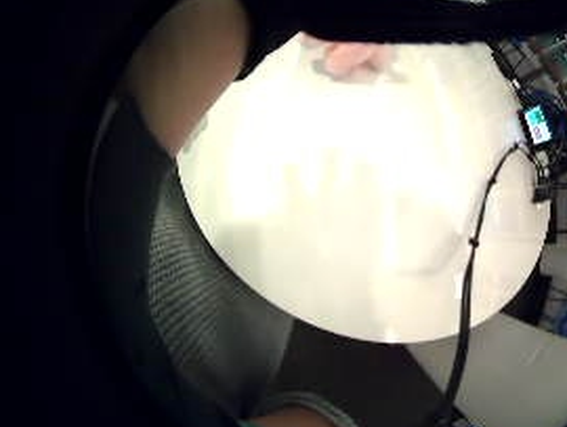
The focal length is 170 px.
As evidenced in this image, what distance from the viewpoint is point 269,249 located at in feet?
0.612

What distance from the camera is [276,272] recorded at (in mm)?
182

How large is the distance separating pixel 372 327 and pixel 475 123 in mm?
352

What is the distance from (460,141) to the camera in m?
0.131

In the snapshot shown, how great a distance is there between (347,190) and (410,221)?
0.080m

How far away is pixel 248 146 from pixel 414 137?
0.208 meters

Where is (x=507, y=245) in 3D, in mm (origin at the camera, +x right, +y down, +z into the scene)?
(338, 68, 98)

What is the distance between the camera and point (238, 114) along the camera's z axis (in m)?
0.212

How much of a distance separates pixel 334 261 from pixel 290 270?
0.047m

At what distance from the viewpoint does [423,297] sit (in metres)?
0.136

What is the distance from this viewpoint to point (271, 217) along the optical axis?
189 mm

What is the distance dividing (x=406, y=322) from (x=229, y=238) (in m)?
0.224

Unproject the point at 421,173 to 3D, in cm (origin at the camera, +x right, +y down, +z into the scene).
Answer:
(15.4, -4.6, 14.8)

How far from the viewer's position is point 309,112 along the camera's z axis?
18.9cm

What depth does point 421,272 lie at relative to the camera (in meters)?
0.140

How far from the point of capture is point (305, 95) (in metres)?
0.191

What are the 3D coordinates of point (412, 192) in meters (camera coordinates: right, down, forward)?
(0.139, -0.022, 0.150)

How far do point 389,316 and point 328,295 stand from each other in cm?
7.4
